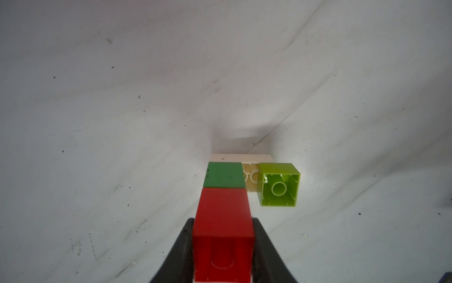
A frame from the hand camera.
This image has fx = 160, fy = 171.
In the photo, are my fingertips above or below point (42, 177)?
In the photo, the fingertips are below point (42, 177).
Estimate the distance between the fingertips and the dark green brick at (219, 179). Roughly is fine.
3 cm, roughly.
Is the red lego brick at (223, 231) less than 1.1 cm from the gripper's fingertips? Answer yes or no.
no
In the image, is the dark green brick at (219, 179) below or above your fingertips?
In the image, the dark green brick at (219, 179) is above the fingertips.
